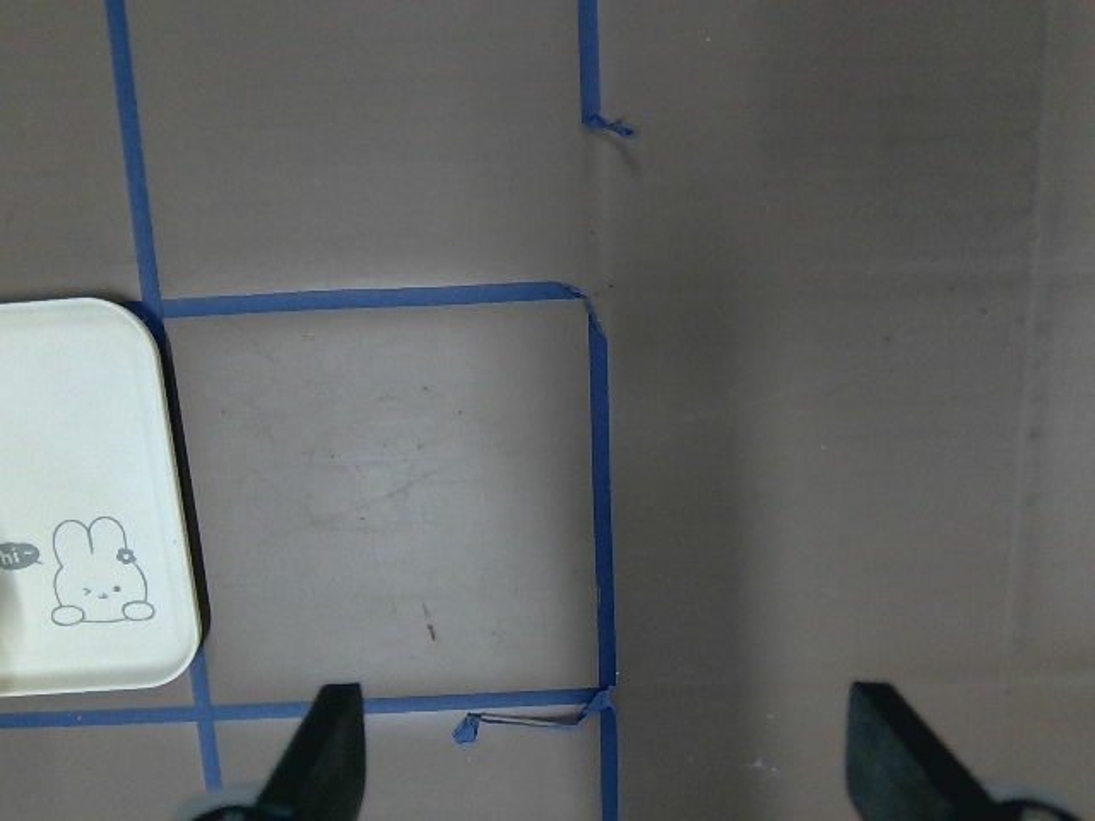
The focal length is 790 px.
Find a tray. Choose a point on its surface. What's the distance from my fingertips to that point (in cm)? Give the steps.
Where the fingertips would meet: pixel (613, 697), depth ≈ 16.0 cm
Tray: pixel (105, 430), depth ≈ 43.6 cm
Forward = object depth - fingertip depth = 43.6 - 16.0 = 27.6 cm
Right of the fingertips ≈ -26.0 cm
Down from the fingertips ≈ -4.7 cm
Straight-line distance = √(forward² + right² + down²) = √(27.6² + (-26.0)² + (-4.7)²) = 38.2 cm
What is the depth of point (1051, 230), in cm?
42.7
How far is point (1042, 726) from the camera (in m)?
0.481
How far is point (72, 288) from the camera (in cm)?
42.2
